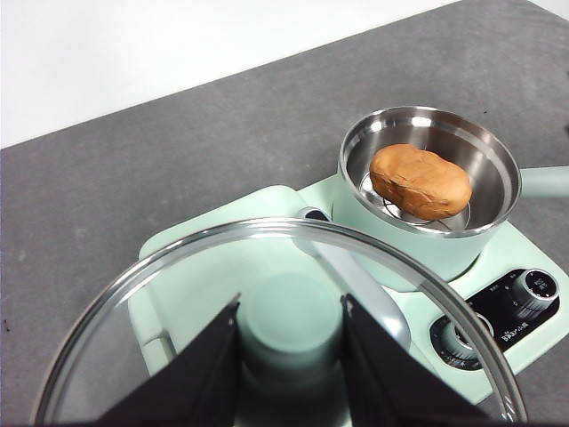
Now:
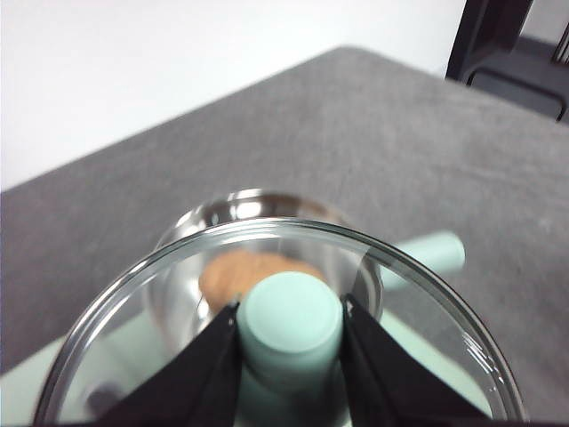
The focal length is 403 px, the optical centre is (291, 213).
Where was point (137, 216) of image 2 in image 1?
[298, 121]
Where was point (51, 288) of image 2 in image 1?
[237, 162]
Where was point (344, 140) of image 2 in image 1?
[484, 84]
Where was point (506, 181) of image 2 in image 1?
out of view
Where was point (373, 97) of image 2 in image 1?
[520, 46]
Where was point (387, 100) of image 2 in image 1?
[533, 51]
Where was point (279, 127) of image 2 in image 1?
[423, 63]
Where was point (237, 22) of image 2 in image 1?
out of view
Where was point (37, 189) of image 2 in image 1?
[222, 89]
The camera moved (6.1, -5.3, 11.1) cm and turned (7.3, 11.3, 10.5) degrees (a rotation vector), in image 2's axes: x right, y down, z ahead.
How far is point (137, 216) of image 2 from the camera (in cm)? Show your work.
In image 1: (298, 121)
Lens distortion: small
Without the rotation = (298, 121) rotated by (-7.3, -11.3, -10.5) degrees = (206, 180)
Shift in x = 206 - 137 = 69 px
Pixels from centre = 206 - 291 = -85 px
Depth = (focal length * move right - pixels from centre * move ahead) / shift = (403 * 6.1 - (-85) * 11.1) / 69 = (2458.3 - (-943.5)) / 69 = 3401.8 / 69 = 49.3 cm
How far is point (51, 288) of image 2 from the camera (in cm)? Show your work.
In image 1: (237, 162)
Lens distortion: small
Without the rotation = (237, 162) rotated by (-7.3, -11.3, -10.5) degrees = (150, 231)
Shift in x = 150 - 51 = 99 px
Pixels from centre = 150 - 291 = -141 px
Depth = (focal length * move right - pixels from centre * move ahead) / shift = (403 * 6.1 - (-141) * 11.1) / 99 = (2458.3 - (-1565.1)) / 99 = 4023.4 / 99 = 40.6 cm
